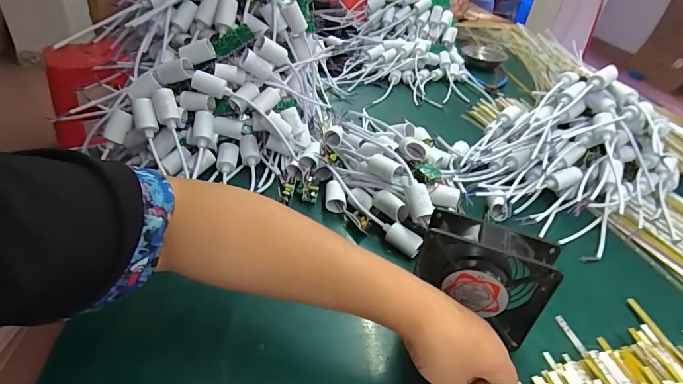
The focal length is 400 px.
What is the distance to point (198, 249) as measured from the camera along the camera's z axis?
1.035 feet

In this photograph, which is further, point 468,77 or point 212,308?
point 468,77

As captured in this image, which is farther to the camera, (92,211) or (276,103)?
(276,103)

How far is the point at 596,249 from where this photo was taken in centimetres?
54.5

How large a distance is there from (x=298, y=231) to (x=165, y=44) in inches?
18.02

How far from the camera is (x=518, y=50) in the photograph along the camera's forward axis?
4.347 feet

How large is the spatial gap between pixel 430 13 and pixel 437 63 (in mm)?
169

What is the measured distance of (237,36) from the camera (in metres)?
0.60

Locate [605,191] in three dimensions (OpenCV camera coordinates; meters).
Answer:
(0.400, -0.001, 0.601)

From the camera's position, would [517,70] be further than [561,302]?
Yes

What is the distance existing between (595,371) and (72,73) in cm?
182.1

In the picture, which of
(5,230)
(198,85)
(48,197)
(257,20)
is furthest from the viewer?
(257,20)

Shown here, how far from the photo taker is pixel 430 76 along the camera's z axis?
39.74 inches

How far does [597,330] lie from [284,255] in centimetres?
36.2

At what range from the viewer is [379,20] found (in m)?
1.10

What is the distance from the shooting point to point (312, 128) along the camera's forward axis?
727 mm

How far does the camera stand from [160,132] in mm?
553

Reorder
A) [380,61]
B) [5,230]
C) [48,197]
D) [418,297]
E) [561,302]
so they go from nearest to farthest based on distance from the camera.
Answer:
1. [5,230]
2. [48,197]
3. [418,297]
4. [561,302]
5. [380,61]

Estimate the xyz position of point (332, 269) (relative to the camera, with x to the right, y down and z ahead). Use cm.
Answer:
(-0.7, 6.1, 31.1)

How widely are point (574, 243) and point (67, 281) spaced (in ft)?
1.90

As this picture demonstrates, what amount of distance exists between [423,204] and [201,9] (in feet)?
1.53

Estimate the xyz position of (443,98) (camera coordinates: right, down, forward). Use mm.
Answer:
(249, -228, 965)

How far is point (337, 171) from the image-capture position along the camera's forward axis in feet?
1.89
